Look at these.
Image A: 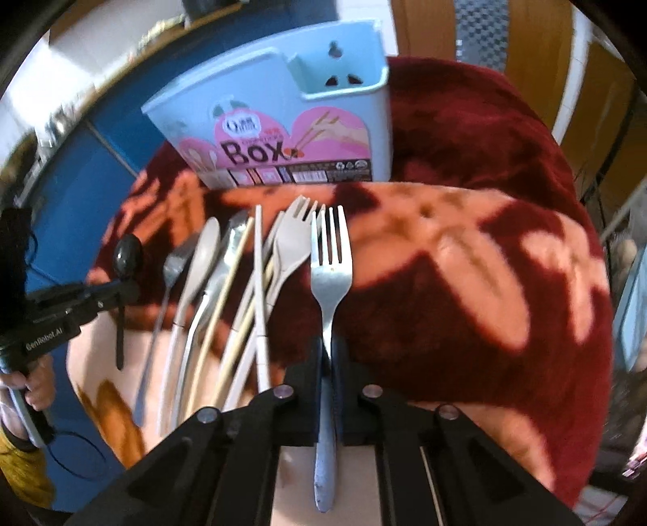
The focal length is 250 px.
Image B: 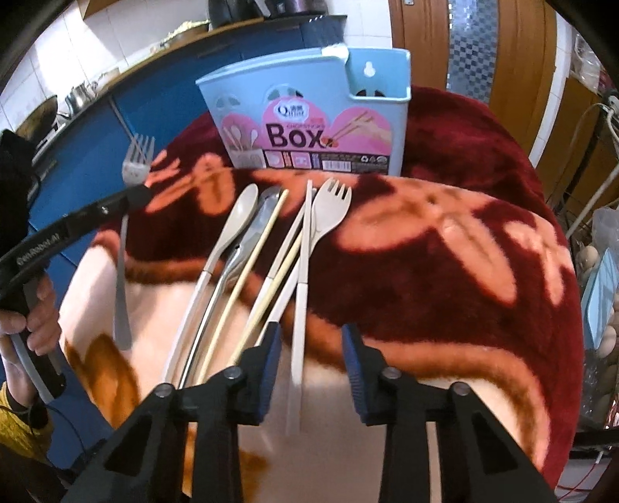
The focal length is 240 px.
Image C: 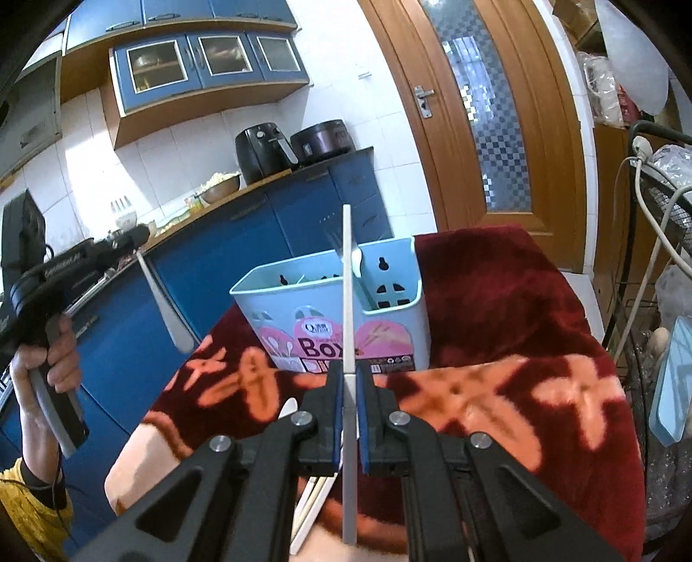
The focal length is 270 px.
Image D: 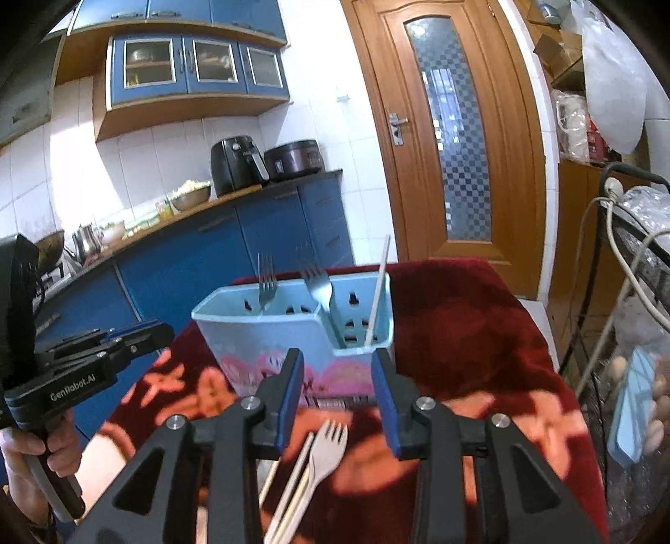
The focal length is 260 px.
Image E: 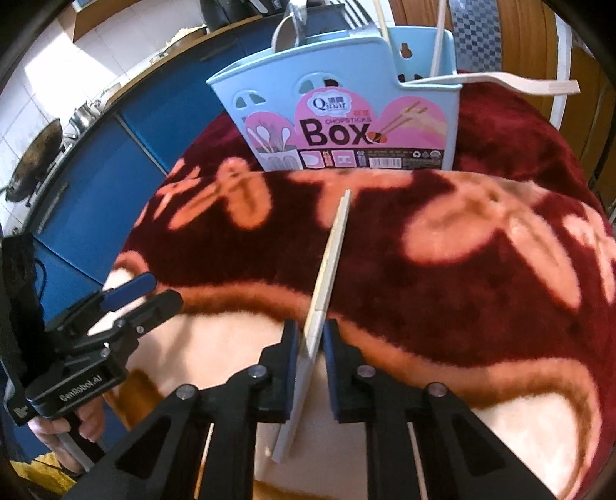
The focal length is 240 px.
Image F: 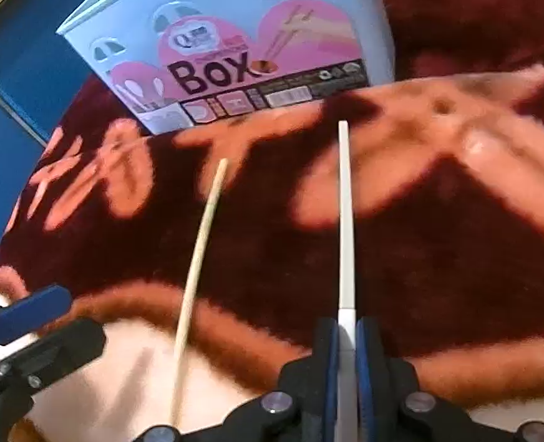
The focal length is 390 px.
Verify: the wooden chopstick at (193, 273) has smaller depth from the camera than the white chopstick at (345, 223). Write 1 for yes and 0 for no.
0

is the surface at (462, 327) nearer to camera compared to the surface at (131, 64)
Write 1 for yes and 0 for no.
1

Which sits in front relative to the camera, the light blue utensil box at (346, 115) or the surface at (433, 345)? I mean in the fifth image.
The surface at (433, 345).

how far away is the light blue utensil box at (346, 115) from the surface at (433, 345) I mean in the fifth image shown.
15.7 centimetres.

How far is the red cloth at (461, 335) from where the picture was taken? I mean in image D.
27.6 centimetres.

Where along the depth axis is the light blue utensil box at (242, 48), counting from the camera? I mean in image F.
19.1 centimetres.

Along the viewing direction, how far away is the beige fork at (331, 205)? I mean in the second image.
17.4 centimetres.

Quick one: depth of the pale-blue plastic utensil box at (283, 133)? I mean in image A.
14.1 centimetres.

